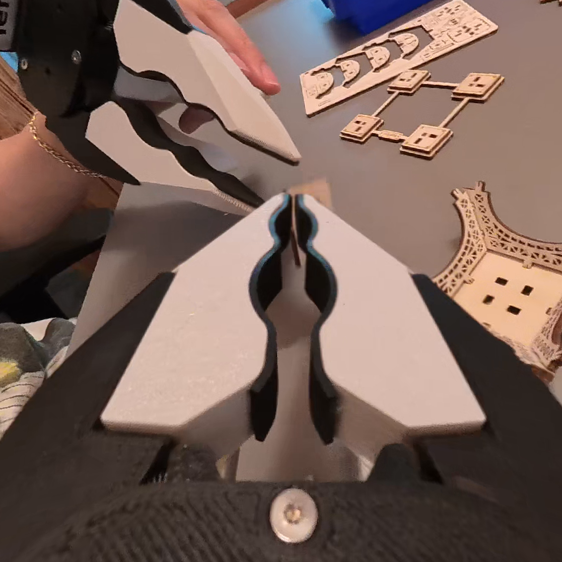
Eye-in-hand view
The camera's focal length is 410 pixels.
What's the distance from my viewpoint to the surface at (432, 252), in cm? 20.6 centimetres
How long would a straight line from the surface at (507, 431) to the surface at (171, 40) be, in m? 0.167 metres
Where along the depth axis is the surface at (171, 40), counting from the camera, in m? 0.152 metres
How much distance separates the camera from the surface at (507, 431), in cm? 6.5 centimetres
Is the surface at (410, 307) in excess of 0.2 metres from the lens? no
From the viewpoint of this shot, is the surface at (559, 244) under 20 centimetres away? yes
